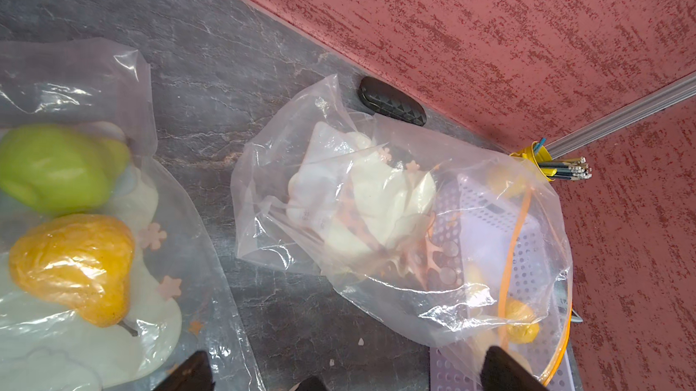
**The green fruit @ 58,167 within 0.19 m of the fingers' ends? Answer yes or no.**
no

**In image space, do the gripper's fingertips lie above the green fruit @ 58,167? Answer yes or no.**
no

